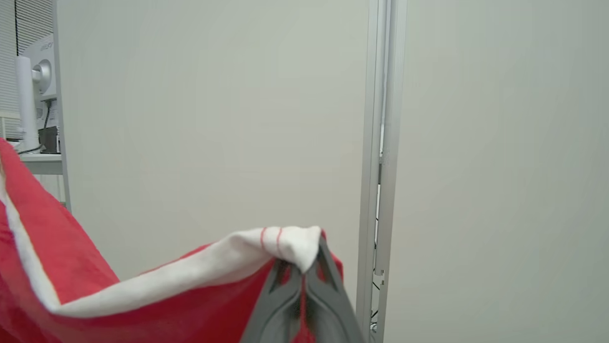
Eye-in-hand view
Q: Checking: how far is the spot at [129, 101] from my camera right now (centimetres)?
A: It's 92.8 cm away.
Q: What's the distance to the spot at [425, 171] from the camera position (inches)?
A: Depth: 25.5 in.
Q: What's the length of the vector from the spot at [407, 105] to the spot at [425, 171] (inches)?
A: They're about 5.6 in apart.
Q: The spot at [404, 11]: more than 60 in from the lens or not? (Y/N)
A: N
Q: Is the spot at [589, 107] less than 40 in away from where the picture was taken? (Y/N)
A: Y
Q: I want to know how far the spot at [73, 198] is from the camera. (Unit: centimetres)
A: Estimated at 100.4 cm.
